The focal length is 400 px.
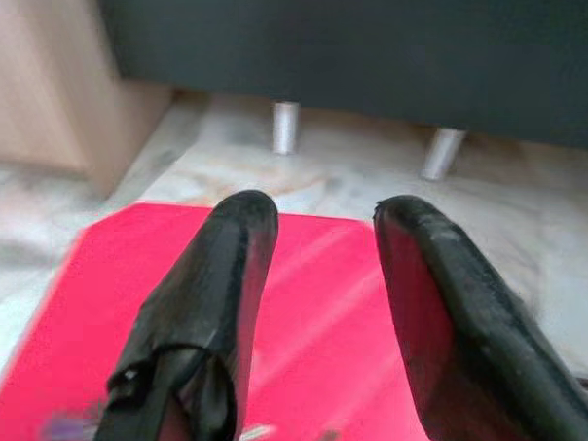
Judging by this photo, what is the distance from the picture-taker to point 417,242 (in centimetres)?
7.1

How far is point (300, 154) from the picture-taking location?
104.4 cm

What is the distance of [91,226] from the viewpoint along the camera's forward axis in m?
0.305

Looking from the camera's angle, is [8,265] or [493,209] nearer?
[8,265]

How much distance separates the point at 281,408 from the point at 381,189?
80.5cm

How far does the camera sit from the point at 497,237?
89.7 centimetres

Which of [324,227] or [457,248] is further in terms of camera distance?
[324,227]

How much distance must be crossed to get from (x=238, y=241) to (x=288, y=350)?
0.636ft

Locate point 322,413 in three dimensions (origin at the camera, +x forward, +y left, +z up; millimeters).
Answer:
(223, -16, -108)

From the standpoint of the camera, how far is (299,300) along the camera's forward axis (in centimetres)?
27.2

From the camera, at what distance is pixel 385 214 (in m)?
0.091

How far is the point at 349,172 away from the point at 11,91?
72.4 centimetres

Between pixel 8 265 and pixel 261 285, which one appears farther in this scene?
pixel 8 265

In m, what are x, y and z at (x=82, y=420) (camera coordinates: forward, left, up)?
(0.211, 0.112, -0.105)

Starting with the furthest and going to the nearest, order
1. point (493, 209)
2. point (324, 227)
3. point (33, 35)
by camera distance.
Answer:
point (493, 209)
point (33, 35)
point (324, 227)

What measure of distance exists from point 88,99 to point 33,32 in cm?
17.1

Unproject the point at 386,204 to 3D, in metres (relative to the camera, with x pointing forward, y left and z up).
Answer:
(0.093, -0.022, 0.004)

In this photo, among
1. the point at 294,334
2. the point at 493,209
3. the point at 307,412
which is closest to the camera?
the point at 307,412

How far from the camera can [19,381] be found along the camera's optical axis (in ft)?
0.741

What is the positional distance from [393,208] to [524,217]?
1007 millimetres

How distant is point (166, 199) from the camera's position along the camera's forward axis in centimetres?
91.5

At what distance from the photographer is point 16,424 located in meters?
0.210

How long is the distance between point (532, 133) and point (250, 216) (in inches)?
35.26
